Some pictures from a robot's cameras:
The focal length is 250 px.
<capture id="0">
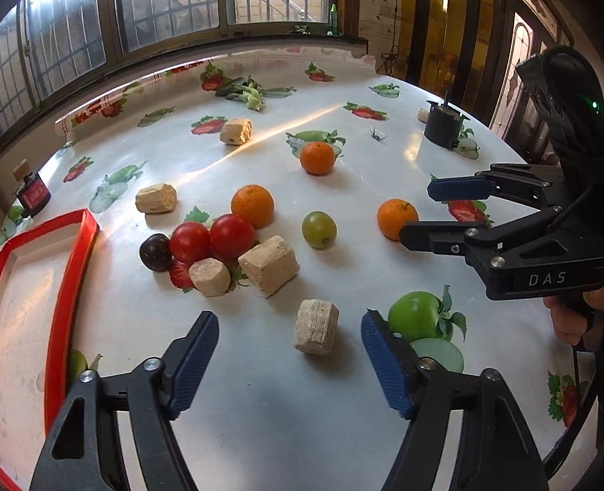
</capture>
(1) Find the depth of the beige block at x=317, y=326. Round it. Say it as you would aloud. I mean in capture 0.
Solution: thirteen centimetres
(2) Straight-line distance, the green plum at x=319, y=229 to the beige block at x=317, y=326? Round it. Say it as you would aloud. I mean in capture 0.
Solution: seven centimetres
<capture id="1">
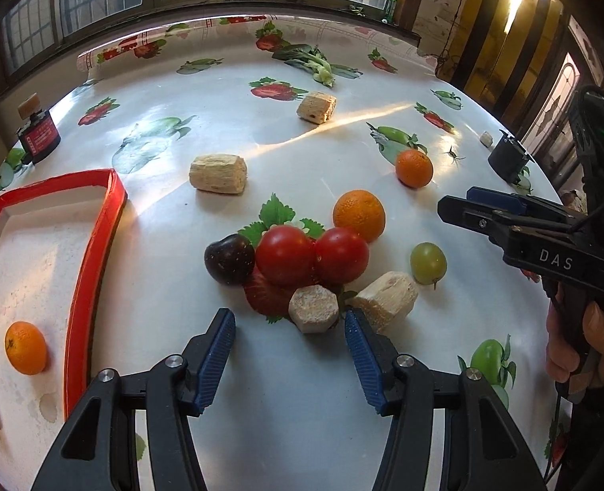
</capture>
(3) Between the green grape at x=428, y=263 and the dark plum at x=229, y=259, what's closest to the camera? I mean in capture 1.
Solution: the dark plum
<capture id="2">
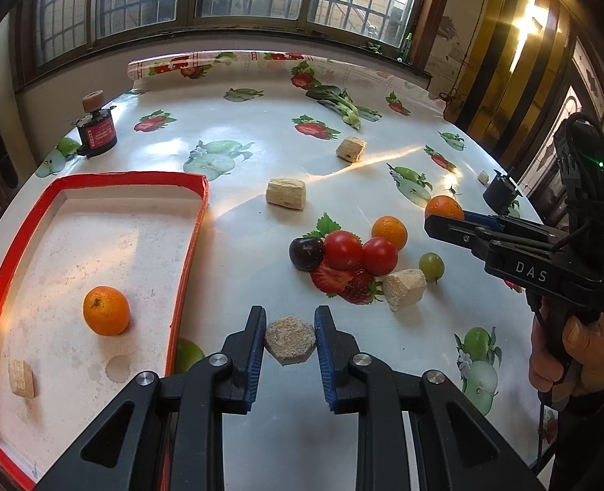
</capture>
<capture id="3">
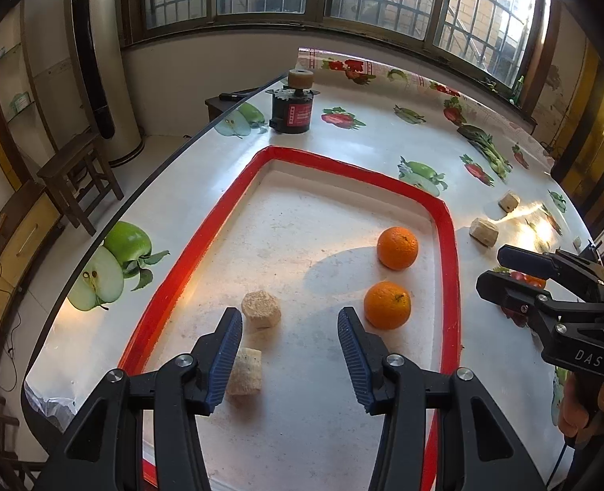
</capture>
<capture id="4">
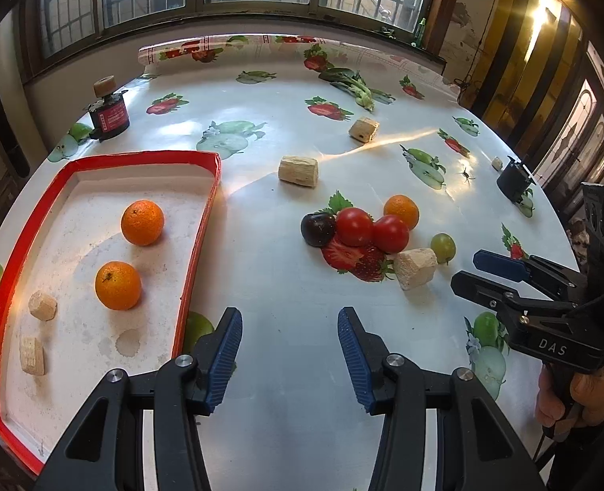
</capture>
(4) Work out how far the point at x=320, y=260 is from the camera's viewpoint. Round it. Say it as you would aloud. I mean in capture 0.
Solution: eighteen centimetres
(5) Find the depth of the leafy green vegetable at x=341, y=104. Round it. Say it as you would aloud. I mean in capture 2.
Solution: forty-three centimetres
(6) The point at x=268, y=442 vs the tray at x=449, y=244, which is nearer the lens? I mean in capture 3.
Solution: the point at x=268, y=442
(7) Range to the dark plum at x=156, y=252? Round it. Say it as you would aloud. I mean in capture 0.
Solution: sixteen centimetres
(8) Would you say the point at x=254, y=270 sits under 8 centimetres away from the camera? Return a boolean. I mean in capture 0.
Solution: false
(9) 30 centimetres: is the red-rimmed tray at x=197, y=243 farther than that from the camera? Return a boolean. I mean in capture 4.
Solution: false
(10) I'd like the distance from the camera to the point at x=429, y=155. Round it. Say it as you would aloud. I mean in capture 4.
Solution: thirty-three centimetres
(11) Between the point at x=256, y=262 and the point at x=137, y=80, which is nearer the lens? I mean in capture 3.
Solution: the point at x=256, y=262
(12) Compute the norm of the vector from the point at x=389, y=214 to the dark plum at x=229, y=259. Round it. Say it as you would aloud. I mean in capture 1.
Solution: thirteen centimetres
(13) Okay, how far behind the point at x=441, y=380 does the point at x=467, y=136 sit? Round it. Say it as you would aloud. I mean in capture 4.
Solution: thirty-eight centimetres
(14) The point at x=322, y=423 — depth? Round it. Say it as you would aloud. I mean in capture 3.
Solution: thirteen centimetres
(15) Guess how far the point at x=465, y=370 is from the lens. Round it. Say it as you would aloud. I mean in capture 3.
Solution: seven centimetres
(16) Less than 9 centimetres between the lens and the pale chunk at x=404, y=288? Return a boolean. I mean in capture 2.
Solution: false
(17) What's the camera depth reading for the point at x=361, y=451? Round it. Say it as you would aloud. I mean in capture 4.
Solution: twelve centimetres
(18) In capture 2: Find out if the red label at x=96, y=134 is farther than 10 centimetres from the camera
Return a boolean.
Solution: true
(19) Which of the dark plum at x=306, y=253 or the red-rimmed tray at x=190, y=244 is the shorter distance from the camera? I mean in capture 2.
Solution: the red-rimmed tray
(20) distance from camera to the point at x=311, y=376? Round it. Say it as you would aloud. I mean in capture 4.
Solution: fourteen centimetres
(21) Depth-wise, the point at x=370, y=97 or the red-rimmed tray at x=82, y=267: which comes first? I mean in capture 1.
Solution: the red-rimmed tray at x=82, y=267
